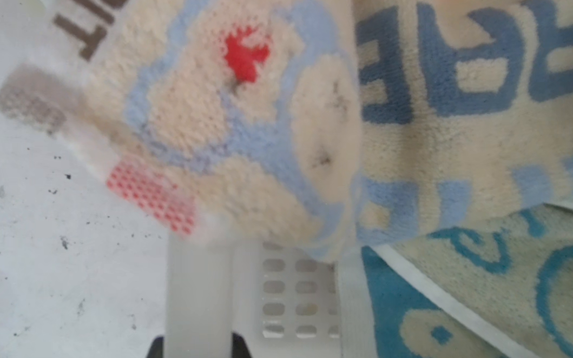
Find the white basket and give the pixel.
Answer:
(300,300)

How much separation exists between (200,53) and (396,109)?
9.5 cm

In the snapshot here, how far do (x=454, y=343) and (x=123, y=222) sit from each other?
15.1cm

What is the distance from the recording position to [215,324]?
0.232 feet

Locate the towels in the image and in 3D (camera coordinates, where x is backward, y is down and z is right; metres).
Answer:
[474,87], at (-0.150, -0.032, 0.065)

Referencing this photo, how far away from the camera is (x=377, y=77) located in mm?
147

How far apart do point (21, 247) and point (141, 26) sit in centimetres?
14.9

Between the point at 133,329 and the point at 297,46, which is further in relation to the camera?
the point at 133,329

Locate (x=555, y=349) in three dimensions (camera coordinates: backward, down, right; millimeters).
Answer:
(-180, 62, 102)

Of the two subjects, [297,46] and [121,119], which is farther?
[297,46]

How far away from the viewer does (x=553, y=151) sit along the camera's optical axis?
0.16 meters

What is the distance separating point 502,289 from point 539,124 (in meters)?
0.07

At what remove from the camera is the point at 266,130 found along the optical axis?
0.07 meters

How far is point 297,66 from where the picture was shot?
0.268 ft

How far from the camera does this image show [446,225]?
15.6cm

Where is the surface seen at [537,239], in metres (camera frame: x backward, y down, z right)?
(-0.180, 0.022, 0.098)

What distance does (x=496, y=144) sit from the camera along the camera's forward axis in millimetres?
153

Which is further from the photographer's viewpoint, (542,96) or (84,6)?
(542,96)

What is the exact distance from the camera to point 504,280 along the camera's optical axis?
179 millimetres
